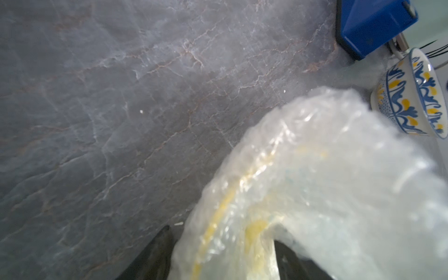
side offset from the jaws to the blue-patterned bowl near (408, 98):
22.9 cm to the right
Up or down in image to aim the fingers at the blue-patterned bowl:
up
